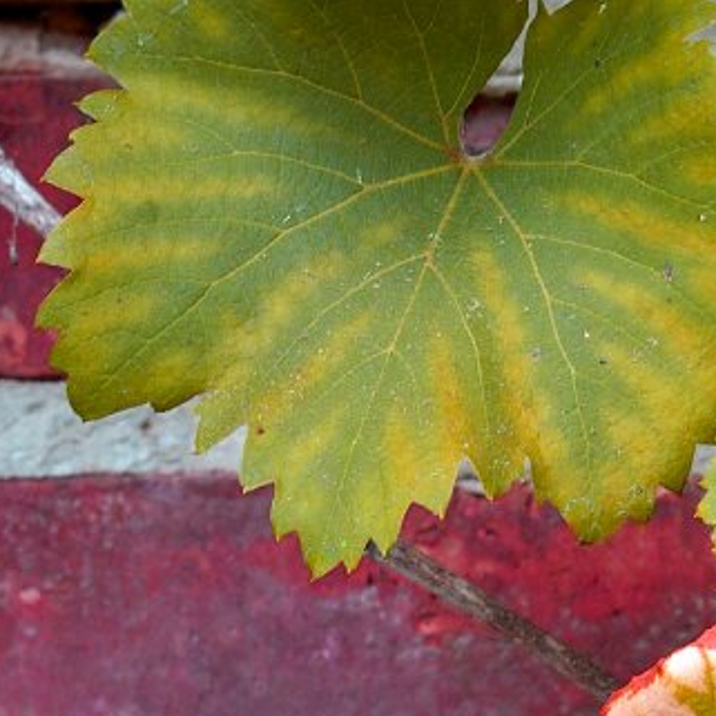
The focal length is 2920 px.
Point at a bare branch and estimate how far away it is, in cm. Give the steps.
Pixel: (498, 618)
Opposite edges: (371, 547), (616, 688)
Size in pixels = sqrt((616 - 371)^2 + (688 - 547)^2) = 283 px
Real size: about 5.7 cm
Distance from the camera = focal length * real size / size in pixels = 2920 * 5.7 / 283 = 58.8 cm
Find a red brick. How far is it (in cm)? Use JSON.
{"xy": [181, 643], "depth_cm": 65.6}
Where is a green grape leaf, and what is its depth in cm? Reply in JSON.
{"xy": [415, 237], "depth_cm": 55.7}
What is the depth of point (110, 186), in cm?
55.0
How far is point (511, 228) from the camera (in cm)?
55.7
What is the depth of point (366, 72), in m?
0.561
